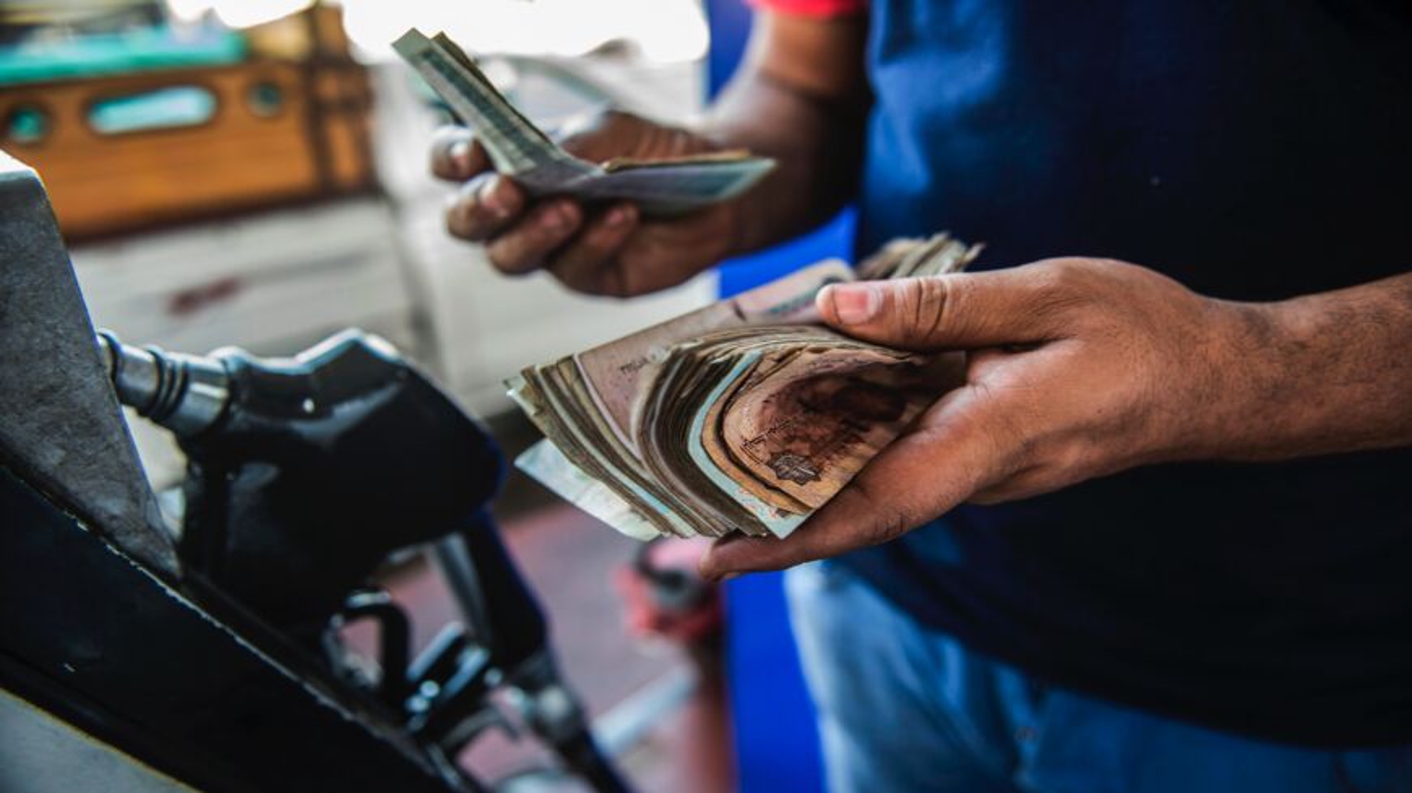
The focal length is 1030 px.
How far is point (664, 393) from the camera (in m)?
0.288
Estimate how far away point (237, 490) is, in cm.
32.7
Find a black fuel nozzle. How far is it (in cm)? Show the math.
Position in the image: (307, 464)
Edge pixels: (119, 396), (486, 503)
Span in the image = √((486 − 119)² + (503 − 396)²) = 382 px
Actual span ≈ 12.5 cm
Distance = focal length × actual span ÷ span in the image = 1030 × 12.5 ÷ 382 = 33.7 cm
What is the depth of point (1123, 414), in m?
0.298
